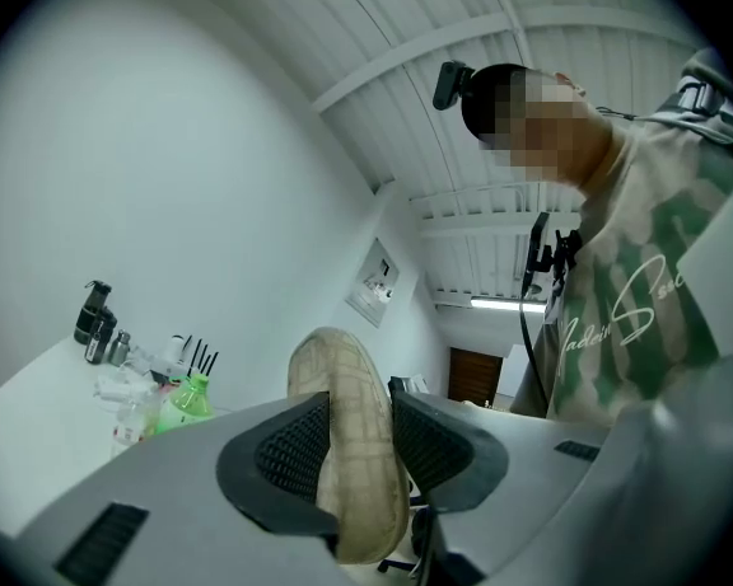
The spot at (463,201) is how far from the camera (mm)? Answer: Depth: 1661 mm.
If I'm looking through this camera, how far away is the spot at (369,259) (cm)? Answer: Maybe 145.6 cm.
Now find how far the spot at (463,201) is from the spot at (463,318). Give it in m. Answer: Somewhere around 2.406 m.
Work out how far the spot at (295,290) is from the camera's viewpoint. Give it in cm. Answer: Around 120.8 cm.
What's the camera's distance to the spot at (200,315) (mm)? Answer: Looks like 781 mm.
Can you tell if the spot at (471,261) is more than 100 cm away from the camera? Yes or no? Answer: Yes.
